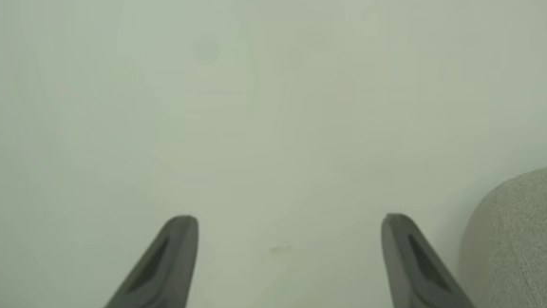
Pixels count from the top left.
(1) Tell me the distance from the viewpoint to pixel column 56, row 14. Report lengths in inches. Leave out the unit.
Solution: 23.6
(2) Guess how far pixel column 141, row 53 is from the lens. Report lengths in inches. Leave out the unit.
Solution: 23.5
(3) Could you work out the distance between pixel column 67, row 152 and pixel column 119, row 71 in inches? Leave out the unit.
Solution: 6.2
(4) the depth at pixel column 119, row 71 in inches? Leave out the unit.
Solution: 24.1
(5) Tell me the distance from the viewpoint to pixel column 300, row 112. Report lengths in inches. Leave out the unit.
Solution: 22.7
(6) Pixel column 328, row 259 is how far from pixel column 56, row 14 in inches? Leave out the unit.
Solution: 18.5
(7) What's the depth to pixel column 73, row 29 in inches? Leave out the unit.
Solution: 23.7
